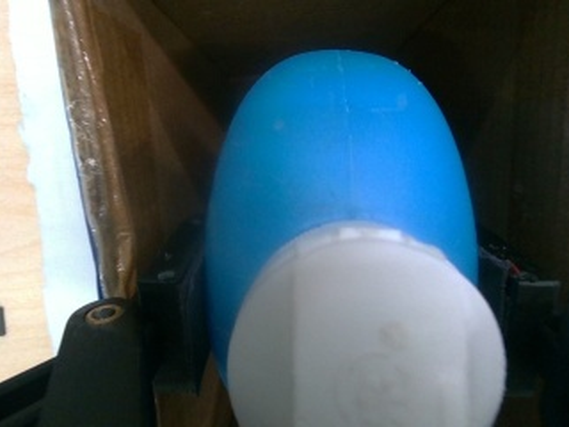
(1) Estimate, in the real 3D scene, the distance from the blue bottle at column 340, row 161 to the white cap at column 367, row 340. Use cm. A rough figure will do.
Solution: Around 3cm.
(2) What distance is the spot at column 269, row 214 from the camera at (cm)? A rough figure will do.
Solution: About 7cm.
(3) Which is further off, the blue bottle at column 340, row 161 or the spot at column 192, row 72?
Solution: The spot at column 192, row 72, by depth.
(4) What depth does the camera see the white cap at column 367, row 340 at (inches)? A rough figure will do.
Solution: Looks like 2in.
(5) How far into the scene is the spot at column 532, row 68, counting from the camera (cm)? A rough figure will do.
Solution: I'd estimate 9cm.
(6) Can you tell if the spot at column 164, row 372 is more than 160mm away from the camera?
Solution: no
